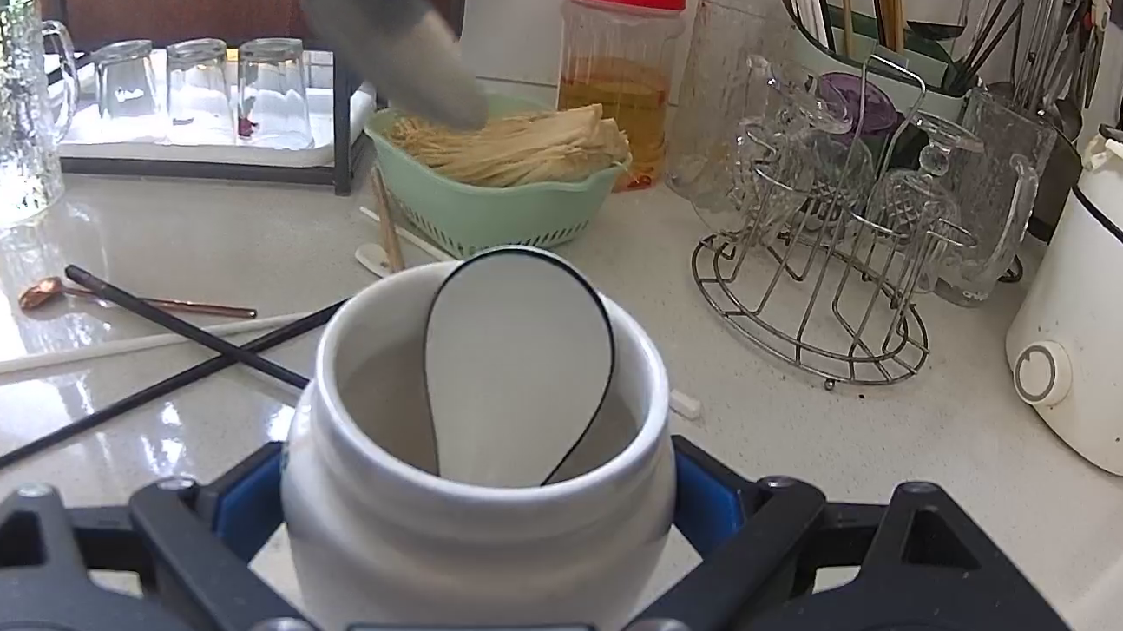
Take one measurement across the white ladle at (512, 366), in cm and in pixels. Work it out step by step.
True span ≈ 3.7 cm
Opposite edges: (425, 366), (614, 366)
Apparent span = 614 - 425 = 189 px
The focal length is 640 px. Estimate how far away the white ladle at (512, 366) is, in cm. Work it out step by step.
Depth = focal length * true span / apparent span = 640 * 3.7 / 189 = 12.5 cm
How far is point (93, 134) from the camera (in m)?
0.48
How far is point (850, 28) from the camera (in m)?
0.43
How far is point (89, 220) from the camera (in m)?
0.40
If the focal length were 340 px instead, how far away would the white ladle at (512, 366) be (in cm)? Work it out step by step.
Depth = focal length * true span / apparent span = 340 * 3.7 / 189 = 6.7 cm
